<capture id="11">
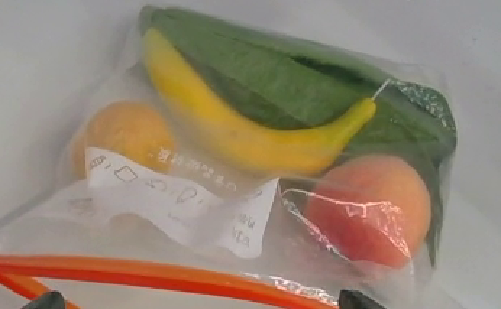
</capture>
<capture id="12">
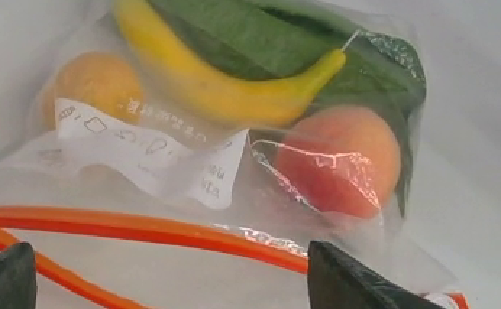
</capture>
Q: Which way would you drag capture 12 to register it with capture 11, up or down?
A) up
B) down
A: B
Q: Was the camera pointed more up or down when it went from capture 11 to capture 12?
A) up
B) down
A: B
